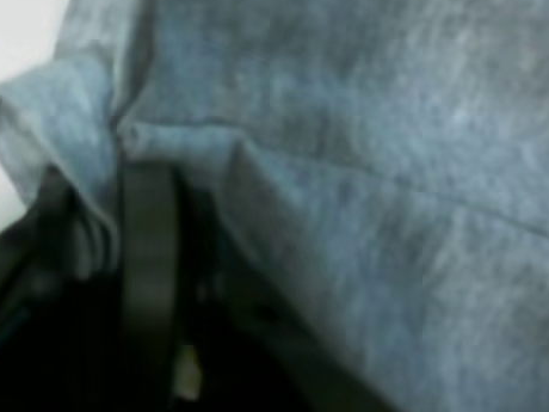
The distance between the lens and the T-shirt located at 427,170 is 141 millimetres.
The distance between the lens and the spot at pixel 98,88 is 115 millimetres.
The distance between the lens and the spot at pixel 78,36 is 117 millimetres.
The distance between the lens and the spot at pixel 414,180 is 140 millimetres.
The distance between the lens and the spot at pixel 103,72 is 116 millimetres.
The distance between the lens and the spot at pixel 324,29 is 134 millimetres.
The camera is separated from the spot at pixel 538,274 by 149 millimetres.
Looking through the camera, the spot at pixel 269,168 is about 129 millimetres away.
